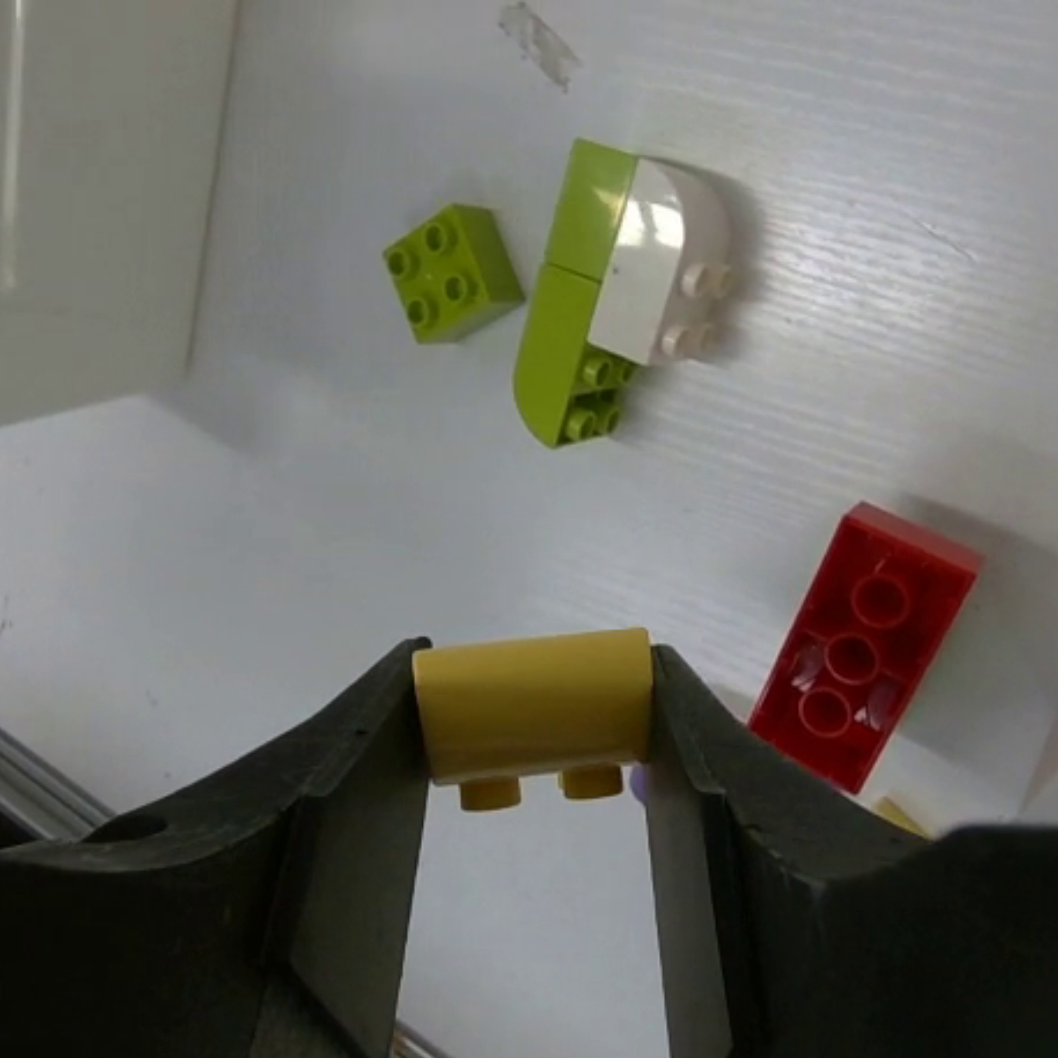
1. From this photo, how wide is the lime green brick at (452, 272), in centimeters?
3.6 centimeters
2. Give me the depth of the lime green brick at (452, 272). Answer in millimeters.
269 millimeters
